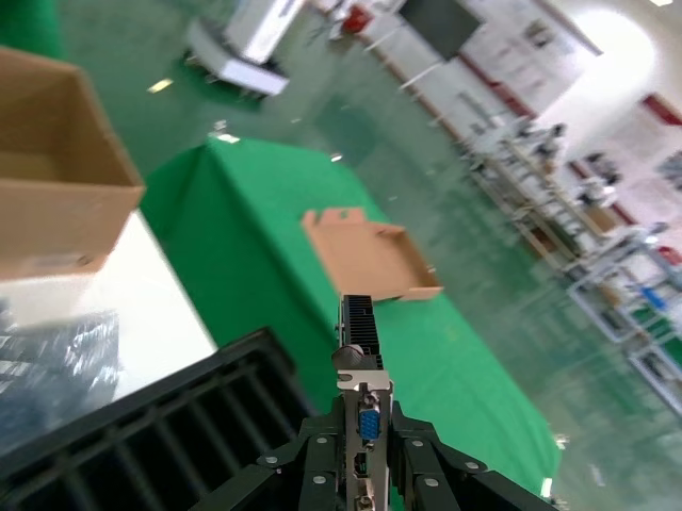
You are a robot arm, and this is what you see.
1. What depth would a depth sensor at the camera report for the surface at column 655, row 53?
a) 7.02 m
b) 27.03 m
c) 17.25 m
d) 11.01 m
a) 7.02 m
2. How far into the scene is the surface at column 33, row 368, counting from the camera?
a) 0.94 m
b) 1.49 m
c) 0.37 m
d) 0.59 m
c) 0.37 m
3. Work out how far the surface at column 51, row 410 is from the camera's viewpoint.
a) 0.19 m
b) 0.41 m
b) 0.41 m
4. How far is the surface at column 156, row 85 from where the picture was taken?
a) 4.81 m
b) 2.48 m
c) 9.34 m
b) 2.48 m
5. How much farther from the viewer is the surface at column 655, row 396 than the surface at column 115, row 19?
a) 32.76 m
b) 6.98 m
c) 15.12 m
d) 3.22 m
d) 3.22 m
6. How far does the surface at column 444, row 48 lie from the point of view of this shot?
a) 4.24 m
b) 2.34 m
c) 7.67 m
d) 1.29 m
c) 7.67 m
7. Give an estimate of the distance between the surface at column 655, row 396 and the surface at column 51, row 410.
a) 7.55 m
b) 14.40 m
a) 7.55 m
